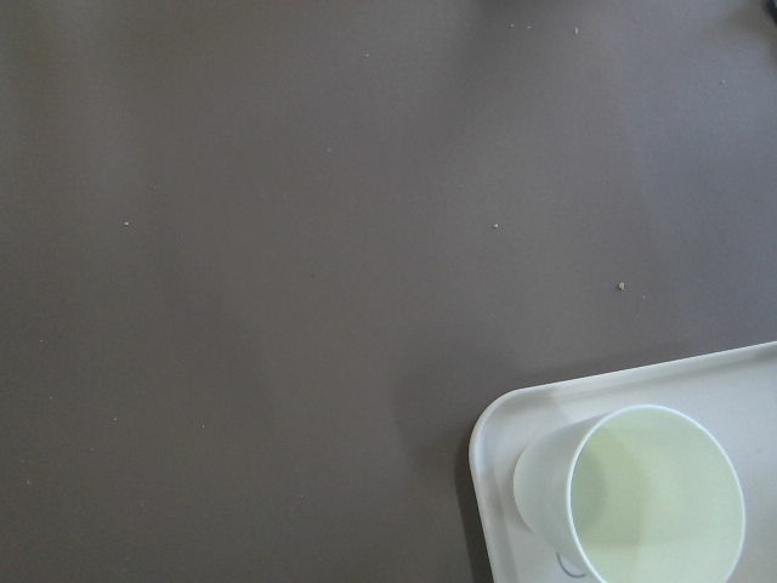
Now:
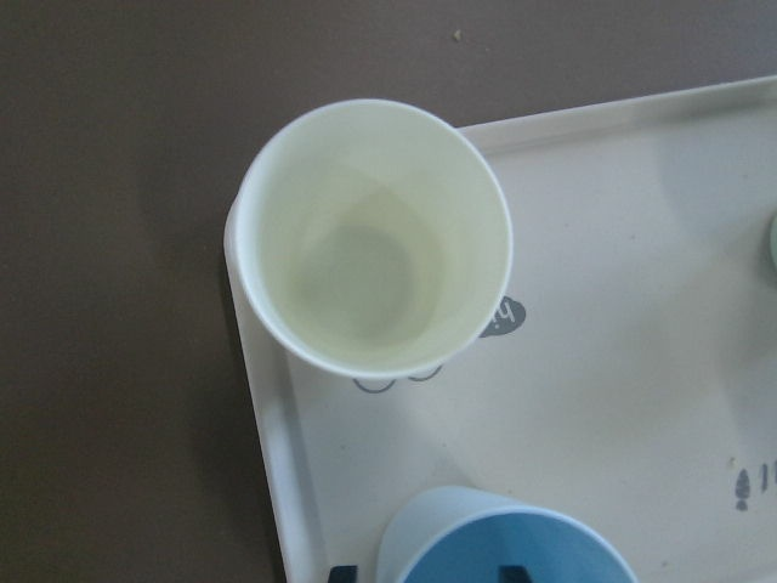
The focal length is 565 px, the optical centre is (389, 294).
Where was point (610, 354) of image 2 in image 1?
[747, 546]
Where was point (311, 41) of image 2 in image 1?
[517, 289]
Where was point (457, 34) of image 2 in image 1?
[621, 285]
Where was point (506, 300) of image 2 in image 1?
hidden
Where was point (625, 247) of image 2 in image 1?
[753, 458]
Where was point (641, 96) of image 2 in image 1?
[757, 335]
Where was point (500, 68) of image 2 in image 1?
[654, 312]
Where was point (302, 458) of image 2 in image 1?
out of view
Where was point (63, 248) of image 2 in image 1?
[340, 453]
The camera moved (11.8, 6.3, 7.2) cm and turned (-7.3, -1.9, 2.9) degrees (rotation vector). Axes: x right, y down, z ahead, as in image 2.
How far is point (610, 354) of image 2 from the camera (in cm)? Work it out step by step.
Same point in image 1: (747, 546)
Lens distortion: small
Corrected for the turn = (747, 546) rotated by (7.3, 1.9, -2.9) degrees = (767, 450)
Disparity in x = 767 - 610 = 157 px
Pixels from centre = 767 - 389 = 378 px
Depth = (focal length * move right - pixels from centre * move ahead) / disparity = (565 * 11.8 - 378 * 7.2) / 157 = (6667 - 2721.6) / 157 = 3945.4 / 157 = 25.1 cm
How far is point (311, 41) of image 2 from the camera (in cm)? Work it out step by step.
Same point in image 1: (517, 289)
Lens distortion: small
Corrected for the turn = (517, 289) rotated by (7.3, 1.9, -2.9) degrees = (536, 209)
Disparity in x = 536 - 311 = 225 px
Pixels from centre = 536 - 389 = 147 px
Depth = (focal length * move right - pixels from centre * move ahead) / disparity = (565 * 11.8 - 147 * 7.2) / 225 = (6667 - 1058.4) / 225 = 5608.6 / 225 = 24.9 cm
